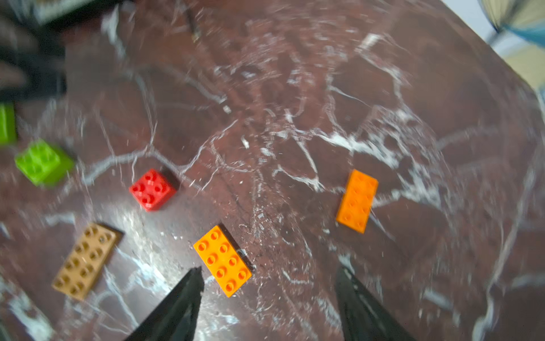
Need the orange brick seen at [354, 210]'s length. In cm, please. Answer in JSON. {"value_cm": 6.3}
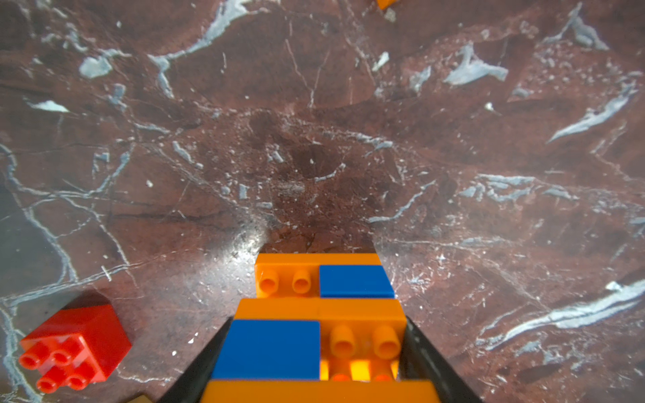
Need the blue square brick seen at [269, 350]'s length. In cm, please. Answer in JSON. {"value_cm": 3.2}
